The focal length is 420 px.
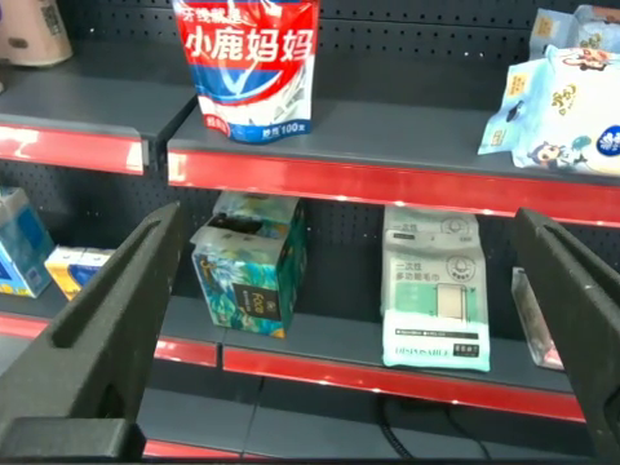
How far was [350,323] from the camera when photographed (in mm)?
735

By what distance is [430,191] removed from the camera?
0.432 m

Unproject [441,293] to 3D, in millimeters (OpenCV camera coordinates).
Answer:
(215, 101, 685)

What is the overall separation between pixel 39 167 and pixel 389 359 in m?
0.758

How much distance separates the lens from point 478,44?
598mm

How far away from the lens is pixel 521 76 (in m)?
0.389

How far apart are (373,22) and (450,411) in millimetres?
823

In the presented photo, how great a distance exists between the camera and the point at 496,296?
0.782 m

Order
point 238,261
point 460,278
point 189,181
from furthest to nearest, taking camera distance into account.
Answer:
point 460,278 → point 238,261 → point 189,181

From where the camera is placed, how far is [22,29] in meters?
0.563

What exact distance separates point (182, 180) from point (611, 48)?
478mm

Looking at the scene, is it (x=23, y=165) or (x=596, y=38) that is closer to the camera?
(x=596, y=38)

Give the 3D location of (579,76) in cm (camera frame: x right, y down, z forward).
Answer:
(23.6, -13.6, 36.5)

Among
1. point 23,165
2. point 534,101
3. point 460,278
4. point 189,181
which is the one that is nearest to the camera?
point 534,101

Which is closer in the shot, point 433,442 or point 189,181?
point 189,181

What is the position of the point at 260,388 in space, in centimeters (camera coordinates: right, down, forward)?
(-11.5, 36.3, 98.0)

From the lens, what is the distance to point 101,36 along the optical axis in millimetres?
680

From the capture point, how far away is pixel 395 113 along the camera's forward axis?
0.512 metres

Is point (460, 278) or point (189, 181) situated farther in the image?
point (460, 278)

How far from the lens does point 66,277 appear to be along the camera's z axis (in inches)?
25.99

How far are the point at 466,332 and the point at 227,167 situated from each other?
462 millimetres

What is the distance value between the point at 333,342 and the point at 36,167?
26.56 inches

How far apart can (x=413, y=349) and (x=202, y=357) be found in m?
0.344
